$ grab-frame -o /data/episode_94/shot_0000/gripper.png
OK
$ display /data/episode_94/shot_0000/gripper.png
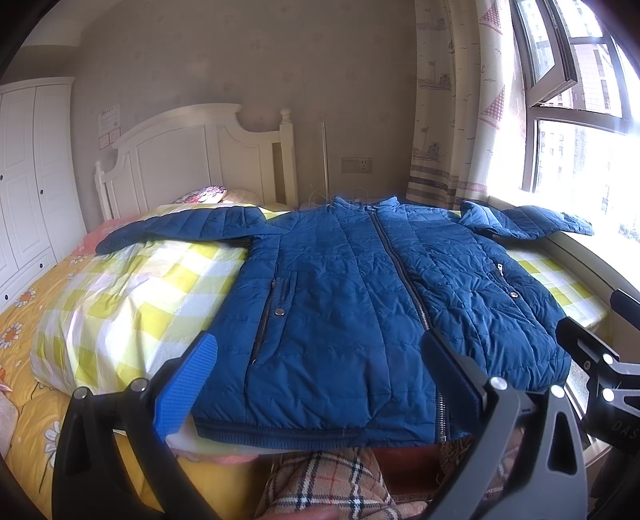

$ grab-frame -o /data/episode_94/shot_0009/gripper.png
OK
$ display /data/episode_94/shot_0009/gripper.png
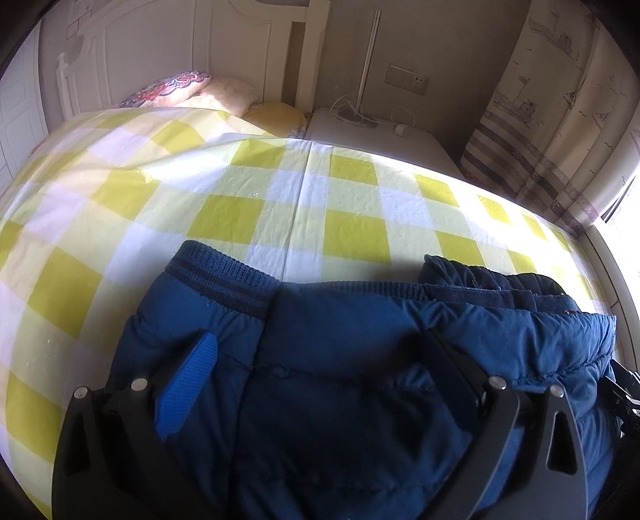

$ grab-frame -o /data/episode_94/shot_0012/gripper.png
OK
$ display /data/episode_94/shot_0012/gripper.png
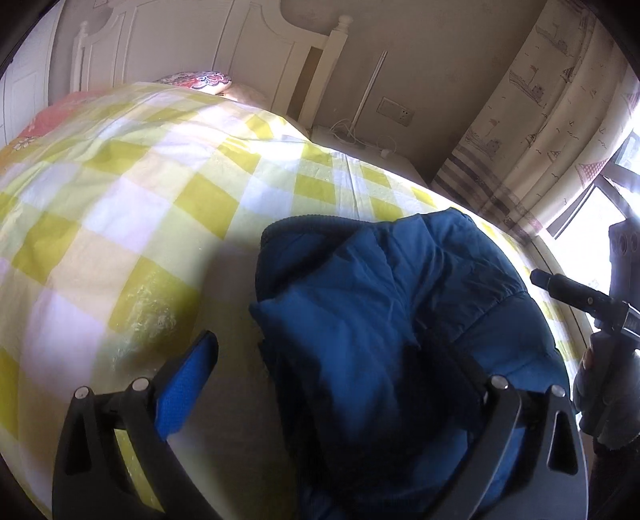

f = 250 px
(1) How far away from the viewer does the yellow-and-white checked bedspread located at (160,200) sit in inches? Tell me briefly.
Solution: 6.5 inches, roughly.
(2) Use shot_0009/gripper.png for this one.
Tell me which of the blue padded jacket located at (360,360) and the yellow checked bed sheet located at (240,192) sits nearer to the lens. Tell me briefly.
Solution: It looks like the blue padded jacket is nearer.
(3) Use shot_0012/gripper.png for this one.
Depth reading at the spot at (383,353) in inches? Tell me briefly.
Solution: Depth: 4.1 inches.
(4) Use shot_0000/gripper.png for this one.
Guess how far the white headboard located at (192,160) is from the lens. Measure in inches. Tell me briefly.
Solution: About 49.5 inches from the camera.
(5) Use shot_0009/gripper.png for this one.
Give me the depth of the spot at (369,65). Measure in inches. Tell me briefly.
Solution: Estimated at 25.7 inches.
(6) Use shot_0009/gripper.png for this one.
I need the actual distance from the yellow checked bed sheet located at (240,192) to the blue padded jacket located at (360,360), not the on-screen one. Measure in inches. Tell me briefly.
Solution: Roughly 7.4 inches.
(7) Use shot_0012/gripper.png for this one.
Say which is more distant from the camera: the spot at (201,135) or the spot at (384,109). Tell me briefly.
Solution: The spot at (384,109) is farther.
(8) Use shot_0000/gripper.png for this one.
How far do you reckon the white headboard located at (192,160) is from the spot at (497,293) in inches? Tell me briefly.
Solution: About 61.3 inches.
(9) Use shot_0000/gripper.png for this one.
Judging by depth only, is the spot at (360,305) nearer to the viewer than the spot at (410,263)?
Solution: yes
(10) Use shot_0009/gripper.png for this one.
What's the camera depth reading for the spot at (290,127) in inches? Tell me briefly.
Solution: Estimated at 27.1 inches.
